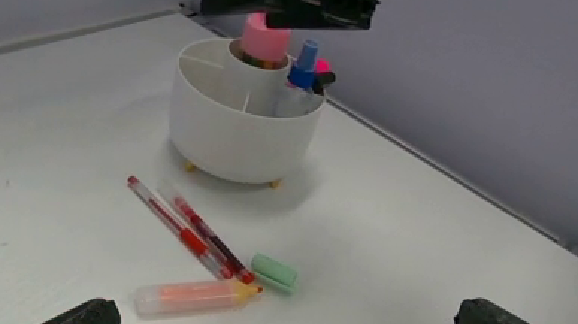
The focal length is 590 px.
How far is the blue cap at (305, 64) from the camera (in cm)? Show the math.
Physical size ≈ 4.6 cm
Endpoints: (298, 87), (313, 42)
Size in pixels = sqrt((313 - 298)^2 + (87 - 42)^2) = 47 px
Depth = focal length * physical size / size in pixels = 590 * 4.6 / 47 = 57.7 cm
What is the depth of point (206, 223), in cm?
54.2
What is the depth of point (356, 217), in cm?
61.7
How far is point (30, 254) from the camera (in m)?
0.46
